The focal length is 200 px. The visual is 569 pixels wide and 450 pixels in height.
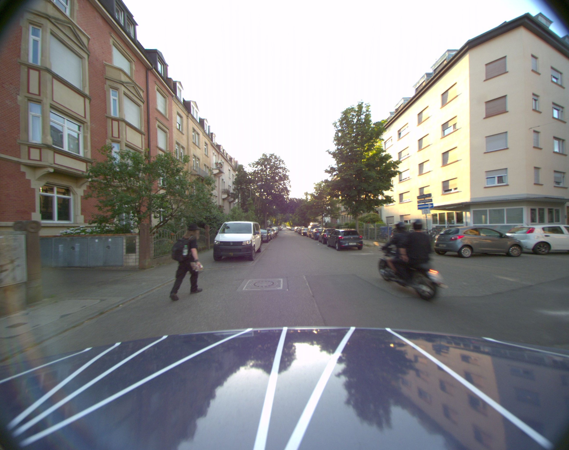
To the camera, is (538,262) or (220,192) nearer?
(538,262)

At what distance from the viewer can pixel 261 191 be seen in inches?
1362

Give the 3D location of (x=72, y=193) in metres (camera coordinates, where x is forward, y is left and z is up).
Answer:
(10.86, 11.55, 1.84)

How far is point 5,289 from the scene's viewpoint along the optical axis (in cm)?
358

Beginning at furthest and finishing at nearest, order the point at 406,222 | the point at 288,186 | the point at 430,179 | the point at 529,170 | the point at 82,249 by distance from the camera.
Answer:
the point at 288,186, the point at 406,222, the point at 430,179, the point at 529,170, the point at 82,249

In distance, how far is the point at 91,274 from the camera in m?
7.31

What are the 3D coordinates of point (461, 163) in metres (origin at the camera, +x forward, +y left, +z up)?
(17.49, -15.40, 5.56)

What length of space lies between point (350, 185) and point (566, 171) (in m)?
20.0

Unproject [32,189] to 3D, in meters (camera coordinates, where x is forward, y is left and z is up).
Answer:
(9.09, 11.51, 1.71)

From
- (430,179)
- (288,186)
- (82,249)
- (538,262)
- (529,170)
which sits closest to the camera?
(82,249)

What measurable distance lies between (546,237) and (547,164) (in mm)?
11306

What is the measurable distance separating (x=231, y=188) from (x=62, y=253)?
1447 inches

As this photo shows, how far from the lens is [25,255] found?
408cm

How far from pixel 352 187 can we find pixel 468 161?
1076 cm

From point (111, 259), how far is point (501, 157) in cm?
2538

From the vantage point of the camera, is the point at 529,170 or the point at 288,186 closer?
the point at 529,170

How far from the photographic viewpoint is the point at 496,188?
15.6 meters

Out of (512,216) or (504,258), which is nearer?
(504,258)

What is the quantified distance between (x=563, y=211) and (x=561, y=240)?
1252cm

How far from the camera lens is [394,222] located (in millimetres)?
28656

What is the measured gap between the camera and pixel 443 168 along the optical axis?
19448mm

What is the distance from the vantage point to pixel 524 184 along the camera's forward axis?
577 inches

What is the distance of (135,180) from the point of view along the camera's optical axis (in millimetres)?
8481
